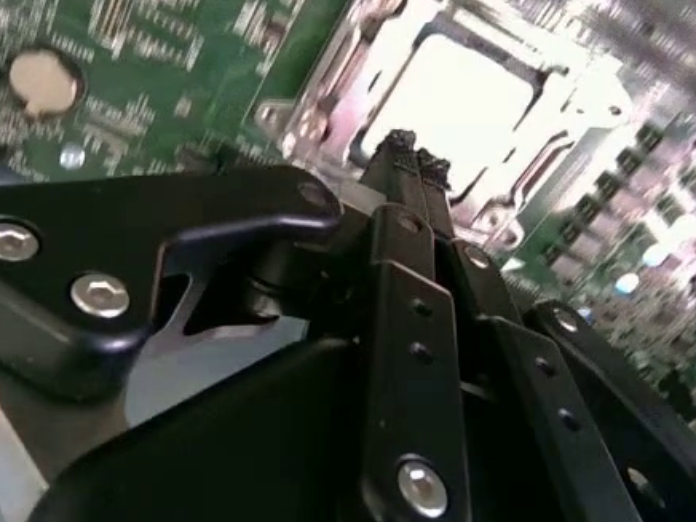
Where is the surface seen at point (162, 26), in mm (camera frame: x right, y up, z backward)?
(-56, 70, -186)

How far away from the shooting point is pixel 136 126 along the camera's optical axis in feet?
0.671

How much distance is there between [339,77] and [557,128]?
0.070m

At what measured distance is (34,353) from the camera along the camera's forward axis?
6.9 centimetres

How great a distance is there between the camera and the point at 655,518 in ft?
0.300

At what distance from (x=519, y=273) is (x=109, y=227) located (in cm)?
18.0

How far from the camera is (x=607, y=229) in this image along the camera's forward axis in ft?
0.705

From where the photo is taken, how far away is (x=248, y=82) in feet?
0.639

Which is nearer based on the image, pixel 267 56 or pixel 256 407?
pixel 256 407

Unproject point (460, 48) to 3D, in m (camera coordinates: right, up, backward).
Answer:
(0.033, 0.062, -0.180)

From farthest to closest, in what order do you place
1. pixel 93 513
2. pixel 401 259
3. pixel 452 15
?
1. pixel 452 15
2. pixel 401 259
3. pixel 93 513

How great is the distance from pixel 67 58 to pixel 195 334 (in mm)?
130

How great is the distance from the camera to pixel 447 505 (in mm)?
64

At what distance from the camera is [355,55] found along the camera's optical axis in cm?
18.3

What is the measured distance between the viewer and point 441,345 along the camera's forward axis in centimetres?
8.7

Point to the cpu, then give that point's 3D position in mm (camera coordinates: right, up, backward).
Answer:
(474, 99), at (38, 49, -188)

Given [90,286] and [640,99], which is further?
[640,99]
